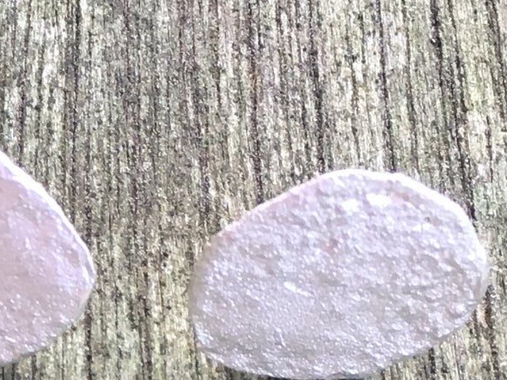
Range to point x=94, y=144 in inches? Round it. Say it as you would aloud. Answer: five inches
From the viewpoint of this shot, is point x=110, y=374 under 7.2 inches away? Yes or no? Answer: yes
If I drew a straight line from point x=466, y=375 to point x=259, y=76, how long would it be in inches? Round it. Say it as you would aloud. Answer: one inch
